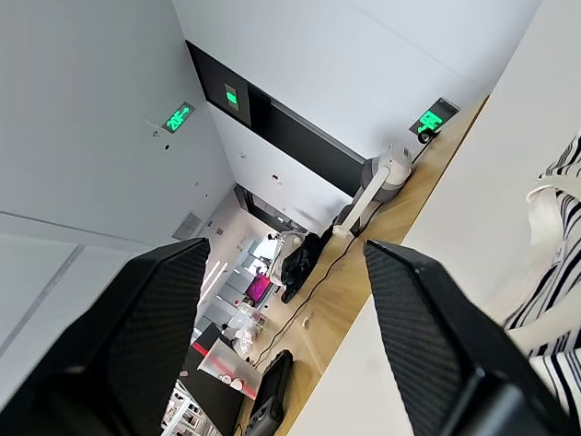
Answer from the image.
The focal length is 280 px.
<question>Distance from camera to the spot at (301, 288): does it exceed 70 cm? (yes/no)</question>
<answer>Yes.</answer>
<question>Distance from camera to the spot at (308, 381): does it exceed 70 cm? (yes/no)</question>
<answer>No.</answer>
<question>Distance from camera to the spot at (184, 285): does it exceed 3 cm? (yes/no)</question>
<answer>Yes.</answer>
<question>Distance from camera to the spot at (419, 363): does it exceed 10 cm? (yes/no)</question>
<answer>No.</answer>
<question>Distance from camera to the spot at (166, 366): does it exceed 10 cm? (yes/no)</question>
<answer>No.</answer>
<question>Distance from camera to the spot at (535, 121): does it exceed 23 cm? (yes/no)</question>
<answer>Yes.</answer>
